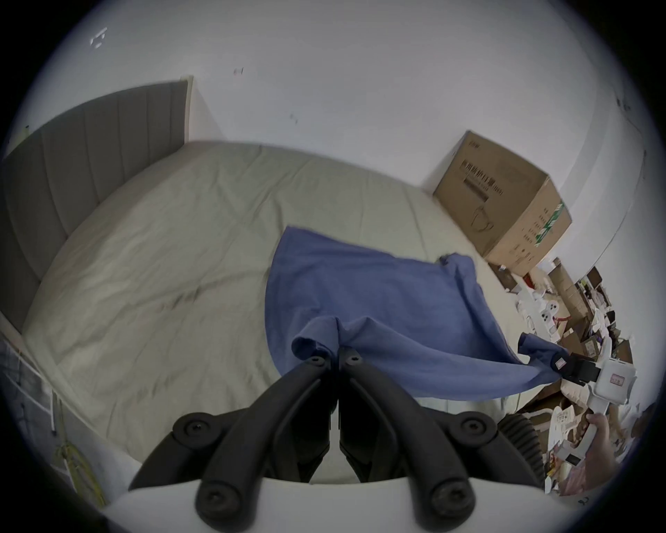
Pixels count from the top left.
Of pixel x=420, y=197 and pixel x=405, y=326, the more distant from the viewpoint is pixel x=420, y=197.
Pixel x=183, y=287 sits 266 mm from the camera.
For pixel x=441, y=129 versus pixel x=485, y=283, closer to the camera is pixel x=485, y=283.
